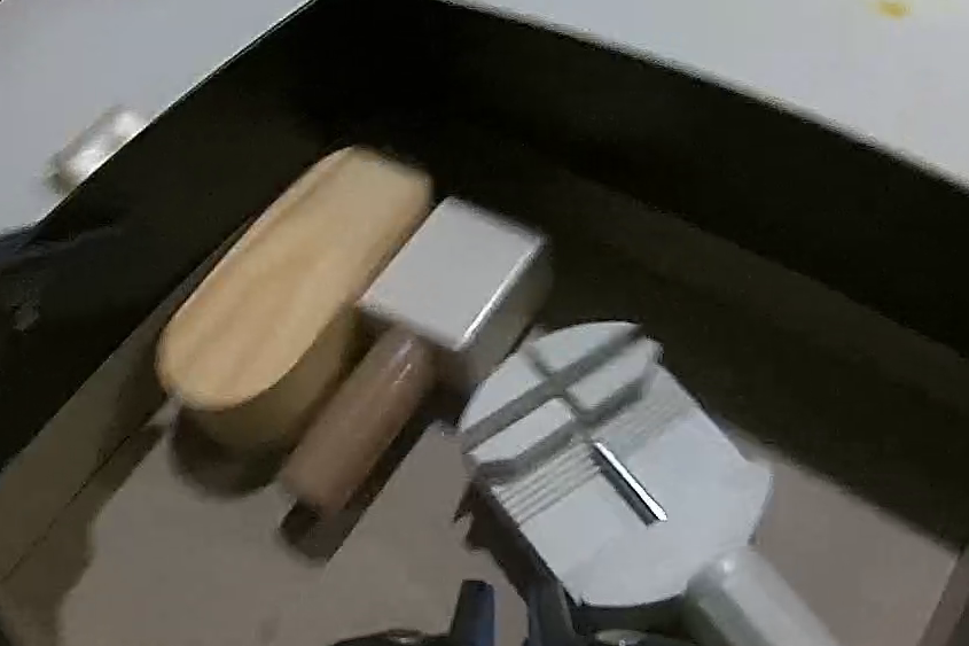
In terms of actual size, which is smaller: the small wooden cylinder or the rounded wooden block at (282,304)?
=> the small wooden cylinder
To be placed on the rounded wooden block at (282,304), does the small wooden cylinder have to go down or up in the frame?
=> up
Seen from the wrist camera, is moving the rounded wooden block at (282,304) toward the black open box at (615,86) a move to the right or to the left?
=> right
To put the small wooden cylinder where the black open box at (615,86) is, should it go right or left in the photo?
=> right
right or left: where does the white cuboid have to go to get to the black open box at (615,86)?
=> right
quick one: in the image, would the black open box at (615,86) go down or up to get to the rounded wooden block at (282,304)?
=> down
